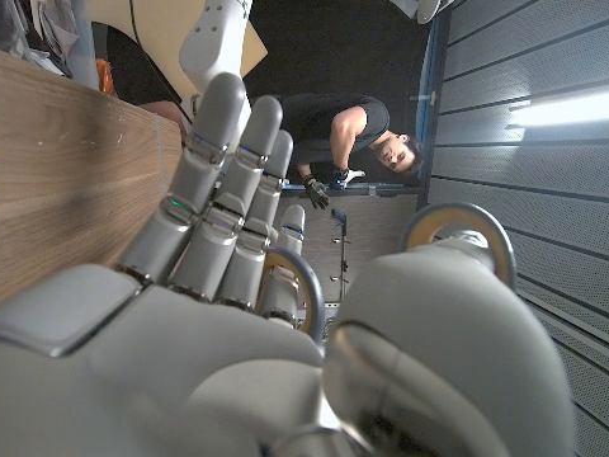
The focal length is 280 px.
If I'm looking through this camera, how far away is point column 513, row 90? Give it in feet. Use a full sentence. Answer: Looking through the camera, point column 513, row 90 is about 5.2 feet away.
Find the distance between point column 520, row 109 and the camera. Give it in feet. Use a full sentence. Answer: The z-distance from the camera to point column 520, row 109 is 4.6 feet.
How far does point column 435, row 41 lie from the point of view of this shot? Give it in feet. Use a full sentence. Answer: Point column 435, row 41 appears at a camera distance of 6.7 feet.
What distance is point column 562, row 127 from the camera at? Give it in feet. Use a full sentence. Answer: The z-distance from the camera to point column 562, row 127 is 4.4 feet.
Am I right that point column 78, row 198 is closer to the camera than point column 388, row 229, or not? Answer: yes
Point column 388, row 229 from point column 78, row 198, distance? Give it in feet. Use a full sentence. Answer: The actual distance between point column 388, row 229 and point column 78, row 198 is close to 7.0 feet.
What's the camera depth reading for point column 251, row 36? Give it in feet. Use a full sentence. Answer: The camera depth at point column 251, row 36 is 5.4 feet.
